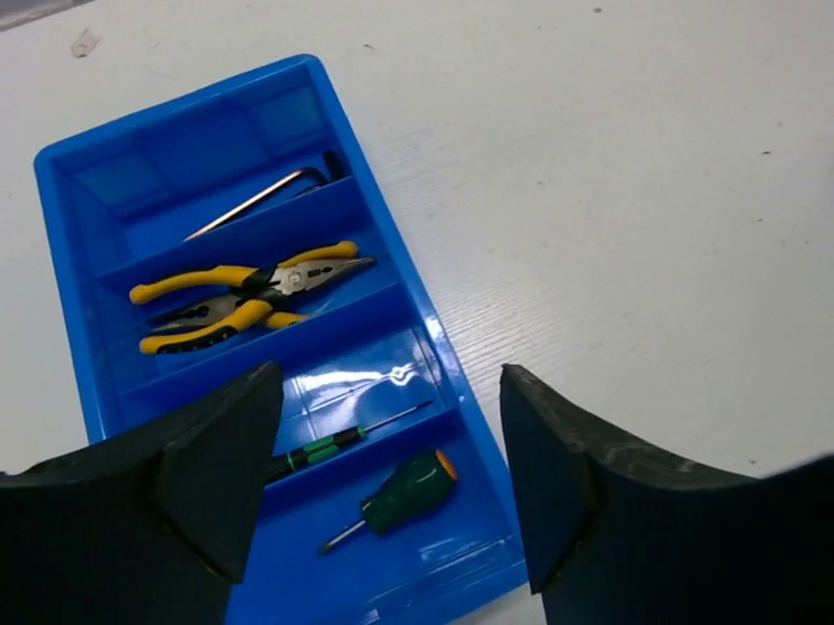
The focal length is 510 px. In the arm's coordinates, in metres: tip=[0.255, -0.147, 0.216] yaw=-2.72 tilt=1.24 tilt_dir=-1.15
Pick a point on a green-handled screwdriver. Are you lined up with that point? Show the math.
Green-handled screwdriver: pixel (424, 481)
Spot straight below the gripper: (404, 439)
Error right in the image ~ 0.012 m
Error up in the image ~ -0.023 m
Image right, in the arm's axes = (cos(yaw), sin(yaw)) = (cos(-2.72), sin(-2.72)) = (-0.912, -0.409)
Image up, in the arm's axes = (-sin(yaw), cos(yaw)) = (0.409, -0.912)
Move = error right * image right + error up * image up = 0.012 * (-0.912, -0.409) + (-0.023) * (0.409, -0.912) = (-0.020, 0.016) m
New position = tip + move = (0.255, -0.147) + (-0.020, 0.016) = (0.235, -0.131) m
Distance to move = sqrt((-0.020)**2 + 0.016**2) = 0.026 m
Lined up (within 0.02 m)? 0.026 >= 0.02, so no
